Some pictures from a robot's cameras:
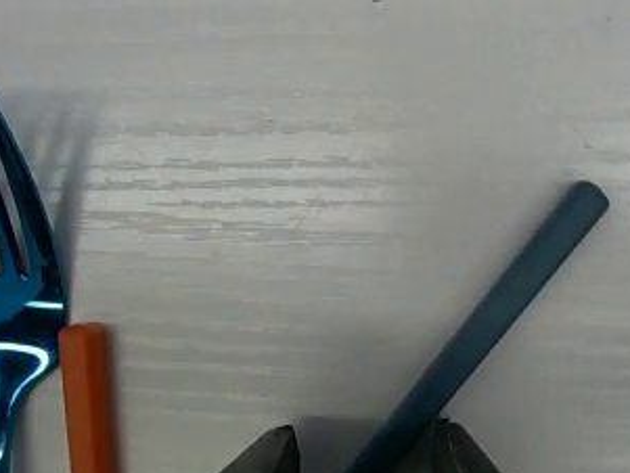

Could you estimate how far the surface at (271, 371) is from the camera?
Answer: The depth is 0.151 m.
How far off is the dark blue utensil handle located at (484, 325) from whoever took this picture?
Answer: It's 0.142 m away.
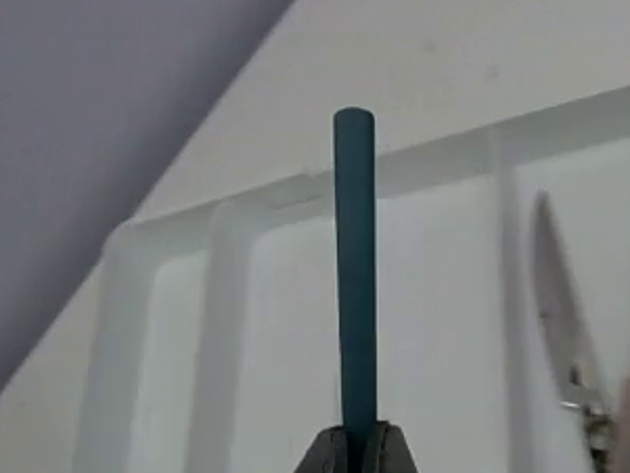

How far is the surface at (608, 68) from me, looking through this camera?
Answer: Maybe 0.430 m.
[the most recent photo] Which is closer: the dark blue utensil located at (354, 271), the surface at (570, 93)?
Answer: The dark blue utensil located at (354, 271) is in front.
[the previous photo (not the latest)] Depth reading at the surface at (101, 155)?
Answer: Its depth is about 0.156 m.
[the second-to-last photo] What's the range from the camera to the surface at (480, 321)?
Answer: Roughly 0.142 m from the viewpoint.
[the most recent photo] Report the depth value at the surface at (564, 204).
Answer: Roughly 0.397 m from the viewpoint.
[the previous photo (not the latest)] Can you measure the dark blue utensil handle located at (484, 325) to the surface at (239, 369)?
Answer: It comes to 0.045 m.
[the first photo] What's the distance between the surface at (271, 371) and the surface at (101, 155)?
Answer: ~0.049 m
